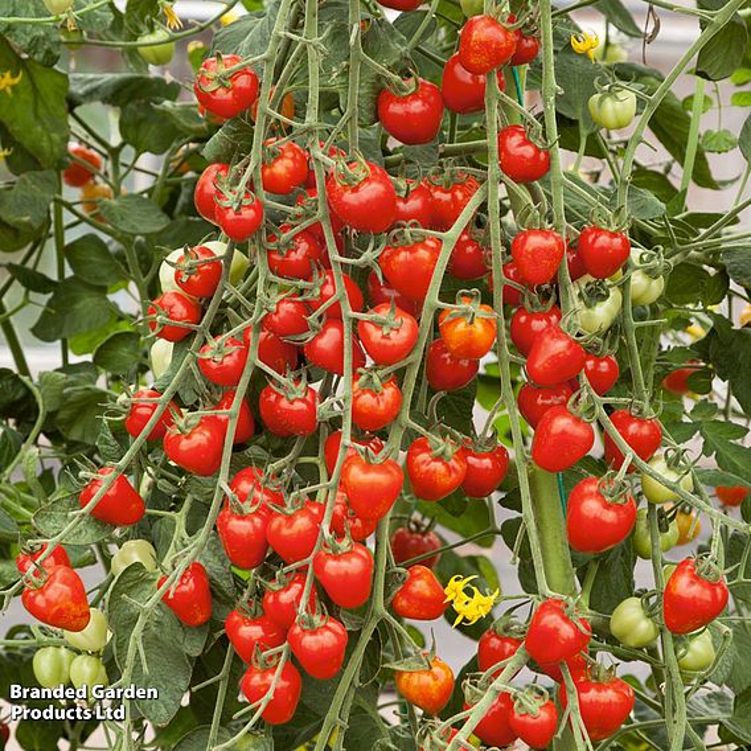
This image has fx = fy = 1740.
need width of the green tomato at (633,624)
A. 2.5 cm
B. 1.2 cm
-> A. 2.5 cm
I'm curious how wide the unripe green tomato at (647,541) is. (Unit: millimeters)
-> 24 mm.
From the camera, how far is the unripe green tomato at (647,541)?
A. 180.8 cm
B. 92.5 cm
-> B. 92.5 cm
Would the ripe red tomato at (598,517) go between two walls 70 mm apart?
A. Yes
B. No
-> A. Yes
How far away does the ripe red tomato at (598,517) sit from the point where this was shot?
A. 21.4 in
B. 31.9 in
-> B. 31.9 in
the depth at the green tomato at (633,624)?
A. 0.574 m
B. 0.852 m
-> B. 0.852 m
